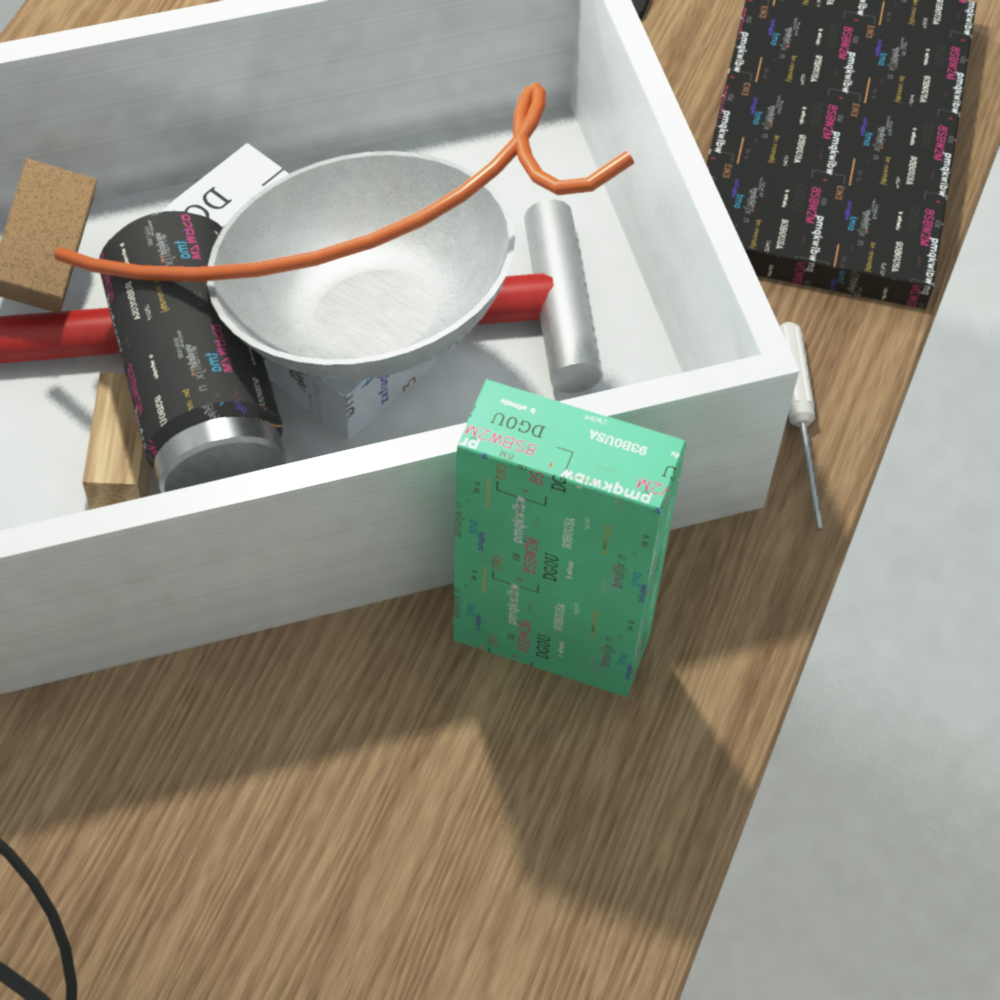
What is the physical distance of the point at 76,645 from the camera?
37.82 inches

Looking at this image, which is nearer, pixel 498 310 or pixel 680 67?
pixel 498 310

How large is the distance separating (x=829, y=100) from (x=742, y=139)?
6.0 centimetres

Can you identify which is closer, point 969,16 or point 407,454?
point 407,454

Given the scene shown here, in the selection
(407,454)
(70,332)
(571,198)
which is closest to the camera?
(407,454)

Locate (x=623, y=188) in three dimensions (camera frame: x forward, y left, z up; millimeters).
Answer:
(1114, -67, 170)

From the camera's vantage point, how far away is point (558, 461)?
2.788 ft

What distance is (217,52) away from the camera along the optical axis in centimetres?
106.8

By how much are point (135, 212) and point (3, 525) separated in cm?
20.9

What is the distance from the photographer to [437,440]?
3.011 ft

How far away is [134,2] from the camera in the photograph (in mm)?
1221

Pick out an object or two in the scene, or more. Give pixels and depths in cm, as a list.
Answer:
- block [114,448]: 101.3 cm

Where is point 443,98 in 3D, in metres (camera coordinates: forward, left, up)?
(1.148, 0.032, 0.226)

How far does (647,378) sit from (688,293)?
0.201 feet

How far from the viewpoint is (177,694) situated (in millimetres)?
981

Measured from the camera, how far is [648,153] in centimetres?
105.2

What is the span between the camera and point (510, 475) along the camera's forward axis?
33.73 inches

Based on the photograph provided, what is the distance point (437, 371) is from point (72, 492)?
20.0 centimetres
